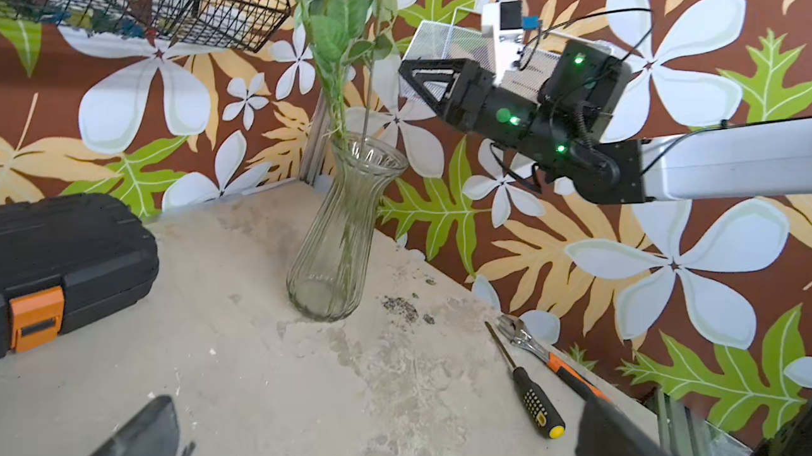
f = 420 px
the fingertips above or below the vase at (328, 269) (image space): below
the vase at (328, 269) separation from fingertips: 438 mm
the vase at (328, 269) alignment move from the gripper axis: 62 mm left and 240 mm down
